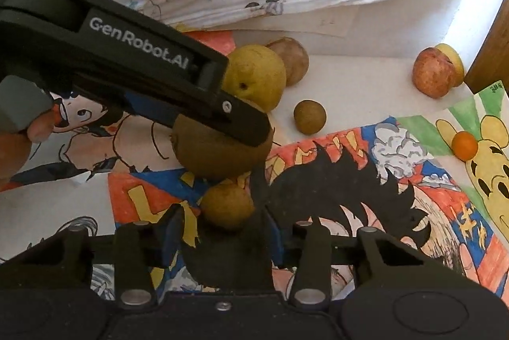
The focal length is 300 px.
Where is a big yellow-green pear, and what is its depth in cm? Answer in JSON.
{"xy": [254, 76], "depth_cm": 20.7}
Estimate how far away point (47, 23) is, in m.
0.06
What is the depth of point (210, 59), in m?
0.10
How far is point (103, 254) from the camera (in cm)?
8.6
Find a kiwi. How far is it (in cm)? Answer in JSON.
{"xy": [220, 149], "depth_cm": 16.3}
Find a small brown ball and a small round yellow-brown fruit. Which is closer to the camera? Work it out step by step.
Small brown ball: pixel (309, 116), depth ≈ 22.6 cm
Small round yellow-brown fruit: pixel (228, 206), depth ≈ 16.0 cm
Depths: 16.0 < 22.6
Closer: small round yellow-brown fruit
